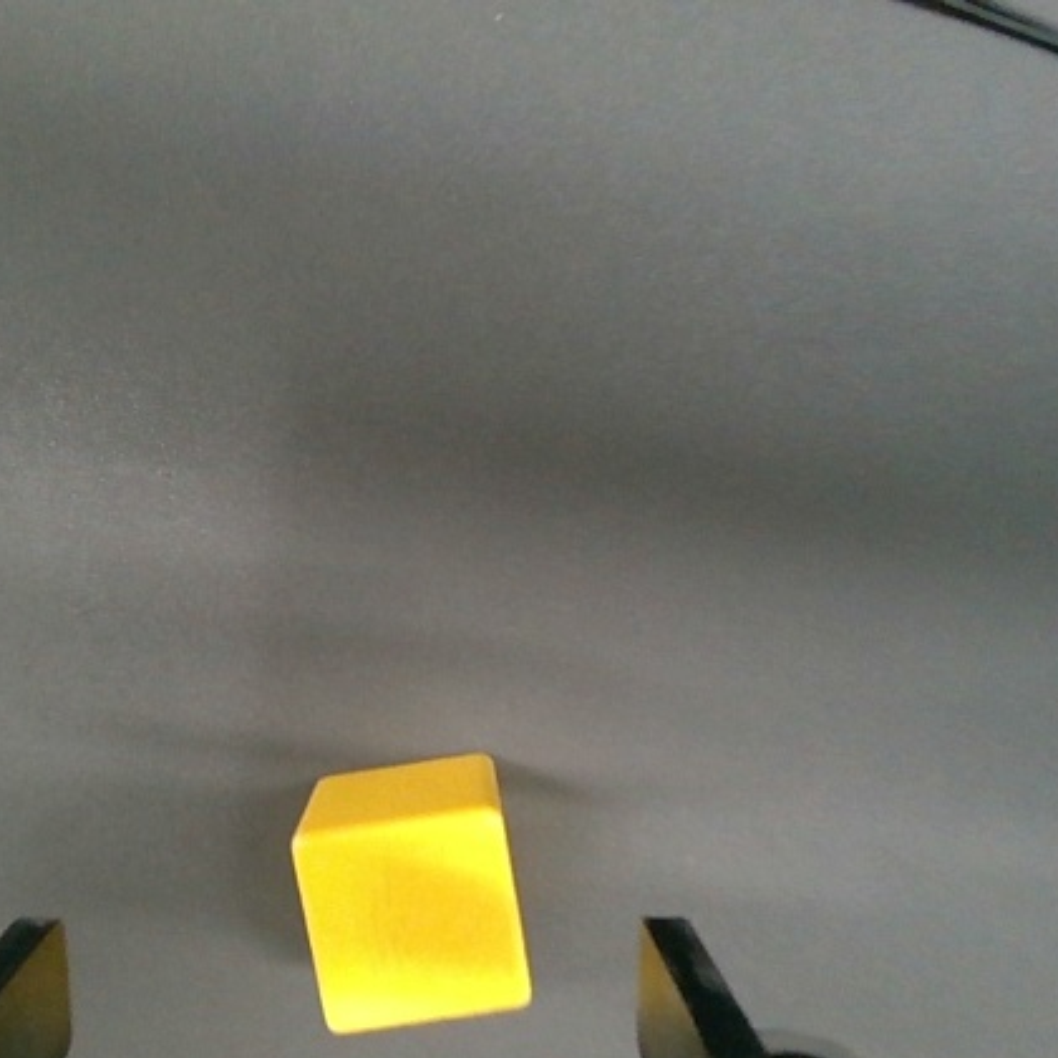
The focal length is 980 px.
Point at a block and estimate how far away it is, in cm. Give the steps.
Location: (414, 893)
Endpoints: (302, 912), (516, 877)
Apparent size = sqrt((516 - 302)^2 + (912 - 877)^2) = 217 px
True size ≈ 4.9 cm
Depth = focal length * true size / apparent size = 980 * 4.9 / 217 = 22.1 cm
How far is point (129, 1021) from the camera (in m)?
0.283
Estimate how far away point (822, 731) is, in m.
0.267
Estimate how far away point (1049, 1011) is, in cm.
27.3
